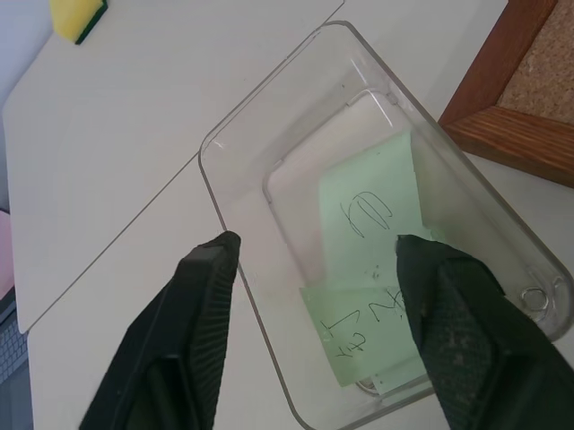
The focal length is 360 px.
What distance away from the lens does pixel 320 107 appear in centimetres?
22.1

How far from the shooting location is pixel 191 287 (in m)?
0.072

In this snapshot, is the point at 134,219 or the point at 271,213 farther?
the point at 134,219

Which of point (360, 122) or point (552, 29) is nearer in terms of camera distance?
point (552, 29)

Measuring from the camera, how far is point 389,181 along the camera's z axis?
0.540 feet

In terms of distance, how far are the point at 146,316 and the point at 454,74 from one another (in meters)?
0.180

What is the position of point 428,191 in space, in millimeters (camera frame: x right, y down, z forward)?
(68, -13, 168)

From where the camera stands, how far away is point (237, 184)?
24.6 cm

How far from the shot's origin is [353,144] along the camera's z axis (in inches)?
7.90

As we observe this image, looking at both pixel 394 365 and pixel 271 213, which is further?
pixel 271 213

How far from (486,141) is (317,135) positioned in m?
0.097

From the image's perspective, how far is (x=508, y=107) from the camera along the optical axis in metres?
0.150

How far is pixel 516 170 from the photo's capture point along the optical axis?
14.9 cm

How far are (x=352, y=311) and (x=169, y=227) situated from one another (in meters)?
0.170

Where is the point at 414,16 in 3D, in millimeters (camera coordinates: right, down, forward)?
(72, -114, 197)

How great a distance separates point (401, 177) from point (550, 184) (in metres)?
0.058

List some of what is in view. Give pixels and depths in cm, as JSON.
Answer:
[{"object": "green note", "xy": [373, 269], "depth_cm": 16.3}]

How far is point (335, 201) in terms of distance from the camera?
0.597 ft
